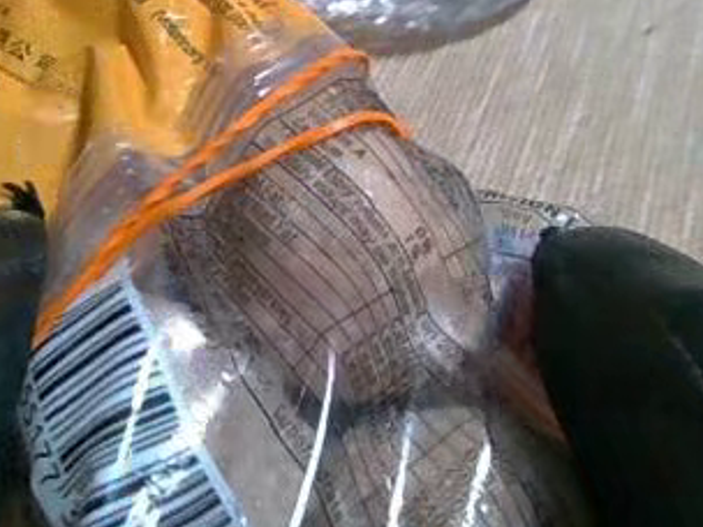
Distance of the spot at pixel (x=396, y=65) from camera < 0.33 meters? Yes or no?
yes
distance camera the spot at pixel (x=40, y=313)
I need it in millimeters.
~86 millimeters
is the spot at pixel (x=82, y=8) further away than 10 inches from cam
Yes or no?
no
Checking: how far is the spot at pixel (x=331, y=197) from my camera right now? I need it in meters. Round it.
~0.09 meters
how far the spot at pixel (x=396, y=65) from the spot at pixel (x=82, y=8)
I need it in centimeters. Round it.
~7 centimeters
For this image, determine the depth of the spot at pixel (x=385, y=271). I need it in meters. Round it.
~0.09 meters
